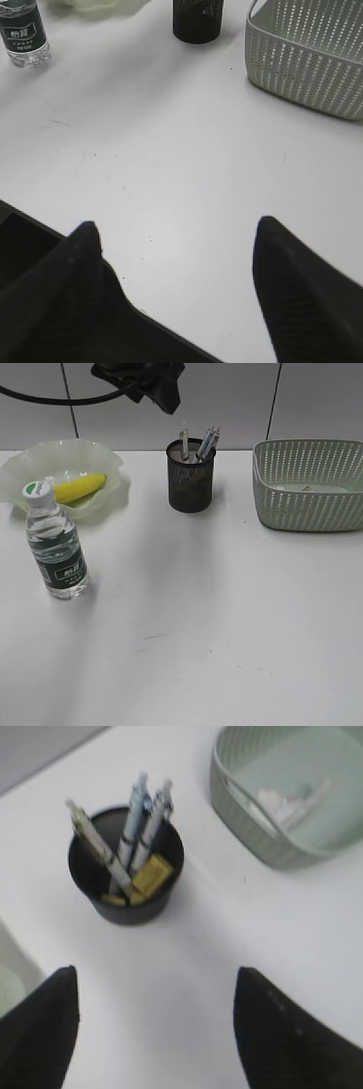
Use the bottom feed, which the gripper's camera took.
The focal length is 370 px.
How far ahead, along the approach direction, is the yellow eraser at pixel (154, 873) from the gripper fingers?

181 mm.

